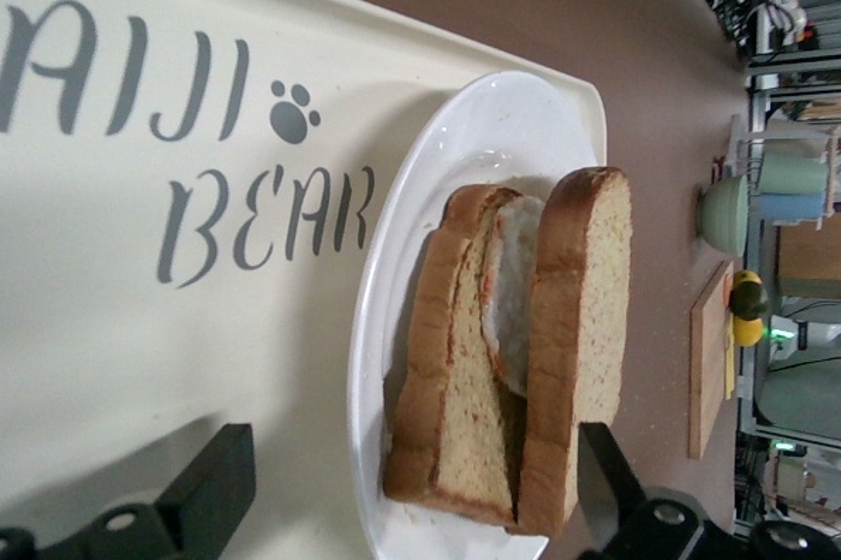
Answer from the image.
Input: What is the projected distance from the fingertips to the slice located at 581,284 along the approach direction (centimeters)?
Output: About 4 cm.
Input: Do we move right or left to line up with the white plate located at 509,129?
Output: Right.
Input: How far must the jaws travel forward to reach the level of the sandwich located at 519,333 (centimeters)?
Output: About 6 cm.
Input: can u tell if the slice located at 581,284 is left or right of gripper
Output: Right.
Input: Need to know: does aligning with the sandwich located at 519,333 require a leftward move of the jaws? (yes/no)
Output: No.
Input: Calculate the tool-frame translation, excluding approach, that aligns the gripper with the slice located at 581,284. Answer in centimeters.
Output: 6 cm to the right, 4 cm up.
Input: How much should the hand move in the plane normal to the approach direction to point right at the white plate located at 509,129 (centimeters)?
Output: 4 cm to the right, 10 cm up.
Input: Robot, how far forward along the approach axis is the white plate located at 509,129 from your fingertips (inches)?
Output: About 4 in.
